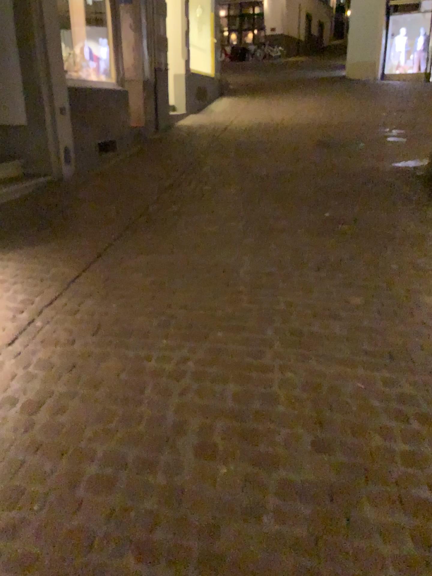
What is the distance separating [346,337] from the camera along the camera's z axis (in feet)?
8.04

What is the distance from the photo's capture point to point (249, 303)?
277 cm

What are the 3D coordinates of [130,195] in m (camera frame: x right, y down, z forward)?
(-0.85, -0.86, 4.85)

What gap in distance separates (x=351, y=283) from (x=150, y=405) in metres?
1.58

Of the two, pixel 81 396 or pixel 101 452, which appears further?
pixel 81 396

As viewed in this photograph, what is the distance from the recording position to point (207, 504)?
1556 millimetres

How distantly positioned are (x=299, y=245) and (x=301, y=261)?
0.94 ft

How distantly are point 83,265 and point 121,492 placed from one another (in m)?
2.03

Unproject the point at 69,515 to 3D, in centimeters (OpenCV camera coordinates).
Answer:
(-46, 74, 152)

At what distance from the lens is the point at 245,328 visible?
2.53 meters

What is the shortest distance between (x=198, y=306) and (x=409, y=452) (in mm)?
1372

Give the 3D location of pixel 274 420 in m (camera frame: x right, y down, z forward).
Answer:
(0.23, 0.55, 1.90)

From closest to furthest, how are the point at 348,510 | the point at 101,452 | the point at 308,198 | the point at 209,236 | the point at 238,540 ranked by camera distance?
1. the point at 238,540
2. the point at 348,510
3. the point at 101,452
4. the point at 209,236
5. the point at 308,198

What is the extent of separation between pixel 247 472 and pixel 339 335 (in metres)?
1.03

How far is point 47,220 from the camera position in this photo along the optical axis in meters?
4.18

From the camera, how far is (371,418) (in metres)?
1.92

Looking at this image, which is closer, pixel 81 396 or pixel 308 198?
pixel 81 396

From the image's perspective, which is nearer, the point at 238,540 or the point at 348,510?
the point at 238,540

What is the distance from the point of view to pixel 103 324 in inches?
103

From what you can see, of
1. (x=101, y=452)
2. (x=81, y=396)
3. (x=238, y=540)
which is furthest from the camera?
(x=81, y=396)

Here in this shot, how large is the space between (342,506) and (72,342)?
4.98ft

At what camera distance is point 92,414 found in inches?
76.8

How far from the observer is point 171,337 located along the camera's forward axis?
2.47 m
